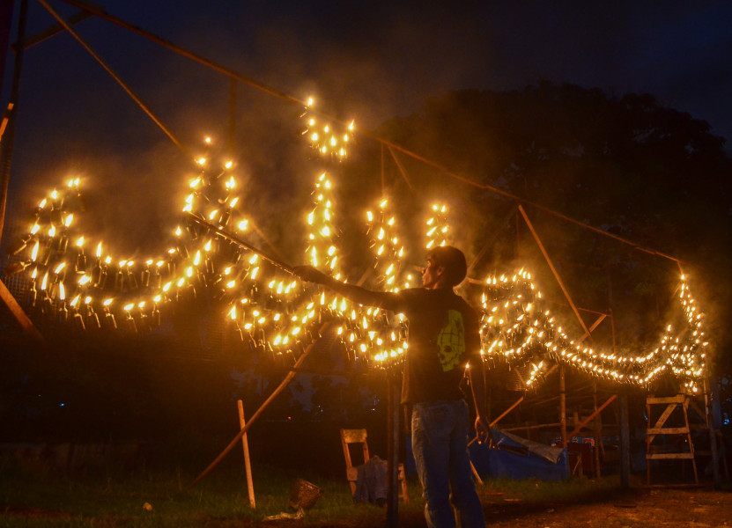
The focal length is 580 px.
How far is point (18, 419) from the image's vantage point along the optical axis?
10359 mm

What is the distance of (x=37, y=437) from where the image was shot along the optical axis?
10.2 meters

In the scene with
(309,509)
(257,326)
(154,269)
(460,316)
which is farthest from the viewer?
(309,509)

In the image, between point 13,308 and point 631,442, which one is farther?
point 631,442

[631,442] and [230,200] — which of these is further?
[631,442]

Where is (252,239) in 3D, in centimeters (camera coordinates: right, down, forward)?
(-134, -28, 680)

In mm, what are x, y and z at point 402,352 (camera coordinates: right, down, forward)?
(467, 1117, 7297)

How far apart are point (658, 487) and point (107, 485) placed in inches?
462

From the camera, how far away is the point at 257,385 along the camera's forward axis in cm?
1501

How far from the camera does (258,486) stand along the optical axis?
10.4 metres

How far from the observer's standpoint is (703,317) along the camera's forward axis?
14266 mm

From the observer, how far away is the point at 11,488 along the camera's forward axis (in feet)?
25.0

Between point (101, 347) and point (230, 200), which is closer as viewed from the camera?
point (230, 200)

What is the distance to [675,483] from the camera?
14727 millimetres

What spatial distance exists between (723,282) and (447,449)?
57.7 feet

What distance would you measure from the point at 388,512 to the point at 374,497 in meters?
2.17

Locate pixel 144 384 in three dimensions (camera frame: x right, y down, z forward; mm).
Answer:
(-4840, 2632, 12656)

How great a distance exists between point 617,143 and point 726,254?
4905 mm

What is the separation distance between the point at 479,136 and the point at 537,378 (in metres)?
8.15

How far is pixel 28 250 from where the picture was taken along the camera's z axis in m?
4.17

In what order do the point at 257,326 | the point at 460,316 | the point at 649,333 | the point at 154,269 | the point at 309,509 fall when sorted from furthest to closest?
the point at 649,333, the point at 309,509, the point at 257,326, the point at 154,269, the point at 460,316

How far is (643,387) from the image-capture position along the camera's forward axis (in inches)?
545

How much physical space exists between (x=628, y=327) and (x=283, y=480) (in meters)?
12.3
